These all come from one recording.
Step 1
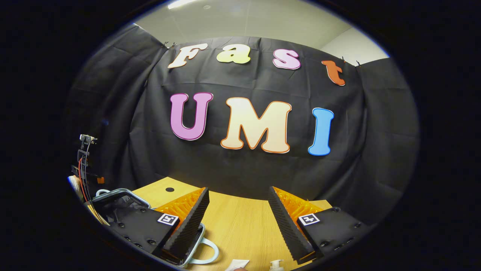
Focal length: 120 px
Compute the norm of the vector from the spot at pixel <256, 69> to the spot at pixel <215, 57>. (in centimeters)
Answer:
34.7
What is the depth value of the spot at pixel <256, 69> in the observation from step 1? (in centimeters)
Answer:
68.1
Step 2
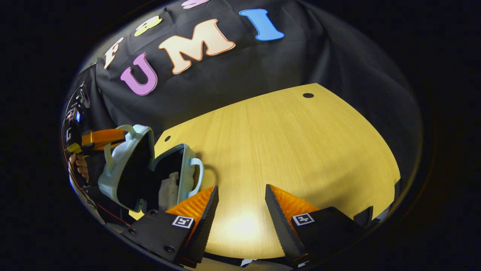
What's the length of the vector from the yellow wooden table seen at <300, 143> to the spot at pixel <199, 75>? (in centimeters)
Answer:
63.8
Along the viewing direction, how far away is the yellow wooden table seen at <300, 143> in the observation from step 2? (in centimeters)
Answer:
34.0
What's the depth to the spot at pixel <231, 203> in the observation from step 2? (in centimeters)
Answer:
28.0
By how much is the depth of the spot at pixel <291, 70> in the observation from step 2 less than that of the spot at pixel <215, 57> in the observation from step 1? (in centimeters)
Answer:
14.6
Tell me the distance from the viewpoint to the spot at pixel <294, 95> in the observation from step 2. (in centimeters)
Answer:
54.7
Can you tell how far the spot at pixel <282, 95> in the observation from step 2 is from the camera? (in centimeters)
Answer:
58.5
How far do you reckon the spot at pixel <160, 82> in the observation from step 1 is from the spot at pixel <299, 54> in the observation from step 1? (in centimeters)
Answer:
116.4
